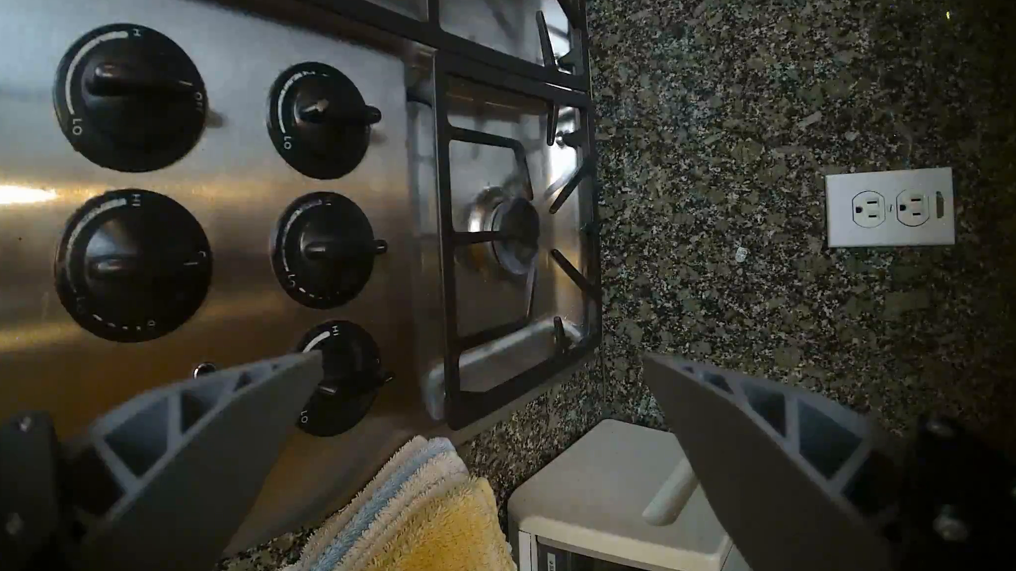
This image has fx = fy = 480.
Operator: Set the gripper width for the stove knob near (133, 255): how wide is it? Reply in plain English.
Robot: The stove knob near (133, 255) has a width of 67 millimeters.
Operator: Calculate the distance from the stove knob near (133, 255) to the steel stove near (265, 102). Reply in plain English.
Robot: distance from the stove knob near (133, 255) to the steel stove near (265, 102) is roughly 105 millimeters
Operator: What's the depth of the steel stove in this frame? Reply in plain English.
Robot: Relative to the camera, the steel stove sits at a depth of 253 millimeters.
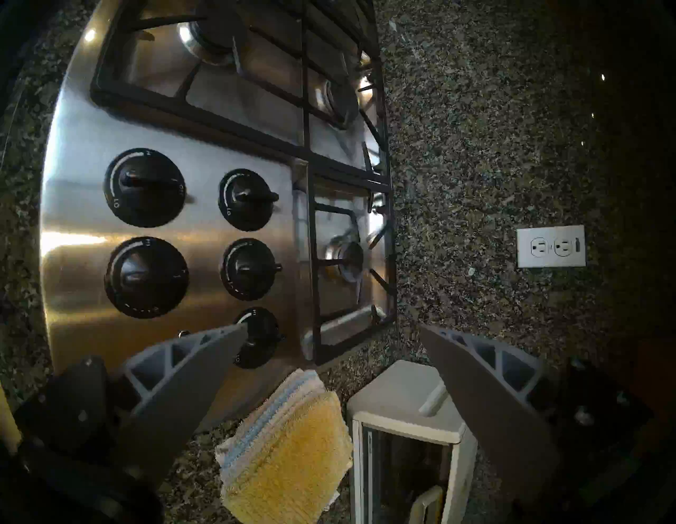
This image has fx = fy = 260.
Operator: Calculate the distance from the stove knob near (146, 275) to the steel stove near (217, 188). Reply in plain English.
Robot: distance from the stove knob near (146, 275) to the steel stove near (217, 188) is roughly 109 millimeters
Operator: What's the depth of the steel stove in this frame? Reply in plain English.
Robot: Relative to the camera, the steel stove sits at a depth of 254 millimeters.
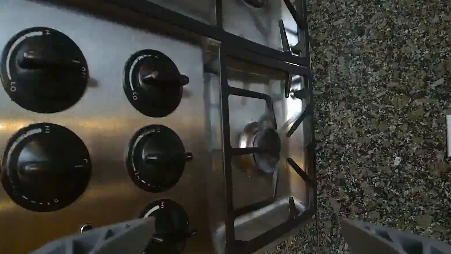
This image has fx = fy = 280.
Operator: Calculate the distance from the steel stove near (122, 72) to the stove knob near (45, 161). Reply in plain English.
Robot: distance from the steel stove near (122, 72) to the stove knob near (45, 161) is roughly 105 millimeters
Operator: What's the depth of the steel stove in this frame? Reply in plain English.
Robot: Relative to the camera, the steel stove sits at a depth of 253 millimeters.
